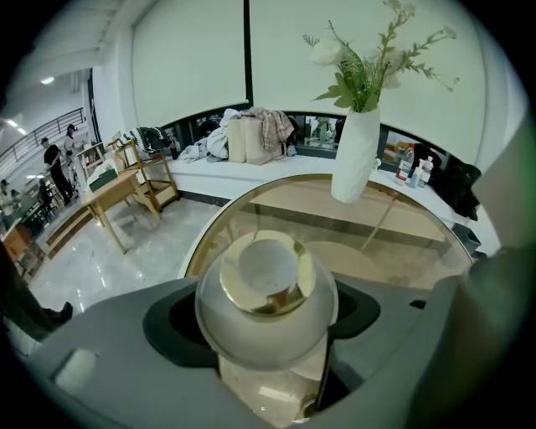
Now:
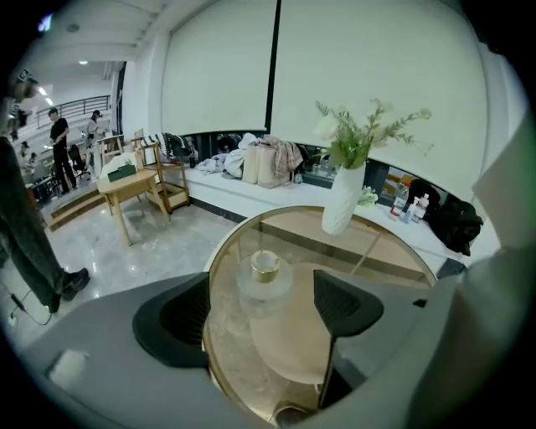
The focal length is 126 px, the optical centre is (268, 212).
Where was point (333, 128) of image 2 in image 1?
[336, 50]
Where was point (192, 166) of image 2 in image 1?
[174, 157]
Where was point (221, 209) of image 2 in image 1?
[212, 197]
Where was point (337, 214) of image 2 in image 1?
[352, 174]
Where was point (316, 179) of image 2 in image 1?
[310, 150]
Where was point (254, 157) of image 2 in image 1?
[238, 132]
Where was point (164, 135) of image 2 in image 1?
[139, 129]
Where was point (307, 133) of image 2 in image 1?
[295, 98]
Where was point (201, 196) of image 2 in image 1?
[189, 187]
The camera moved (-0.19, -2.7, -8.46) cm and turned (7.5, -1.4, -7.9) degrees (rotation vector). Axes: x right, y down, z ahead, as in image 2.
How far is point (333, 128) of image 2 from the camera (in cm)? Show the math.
In image 1: (336, 50)
Lens distortion: too large to triangulate
Depth ~ 18.0 cm
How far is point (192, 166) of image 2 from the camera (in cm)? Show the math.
In image 1: (174, 157)
Lens distortion: too large to triangulate
Depth ~ 124.6 cm
